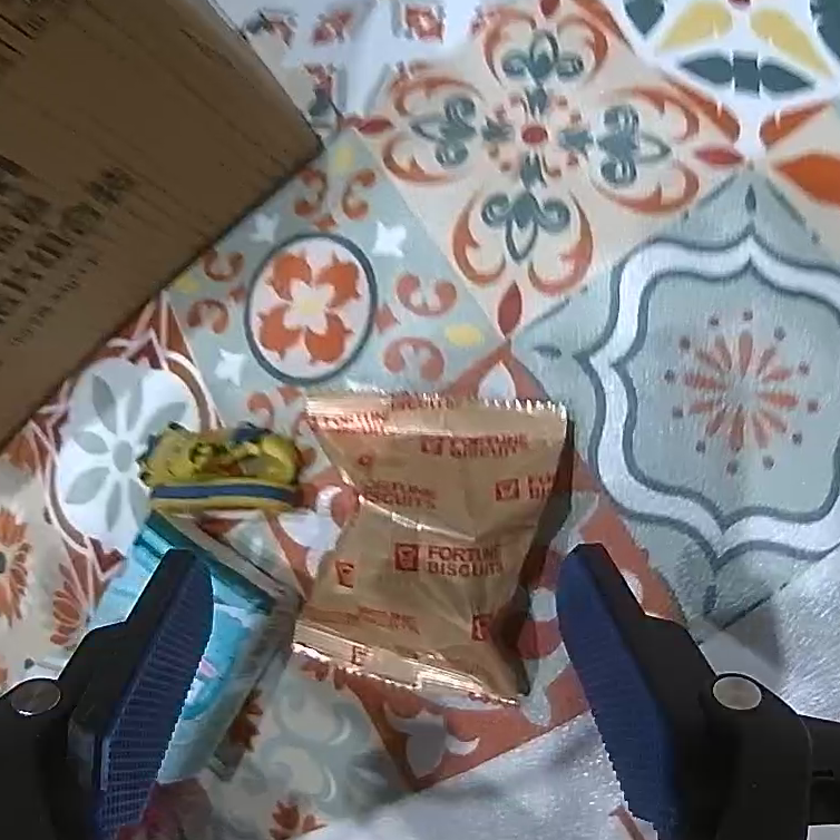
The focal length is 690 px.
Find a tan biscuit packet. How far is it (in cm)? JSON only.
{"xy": [417, 601], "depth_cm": 15.8}
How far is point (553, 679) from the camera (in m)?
0.17
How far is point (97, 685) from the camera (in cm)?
8.0
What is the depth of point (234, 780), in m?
0.20
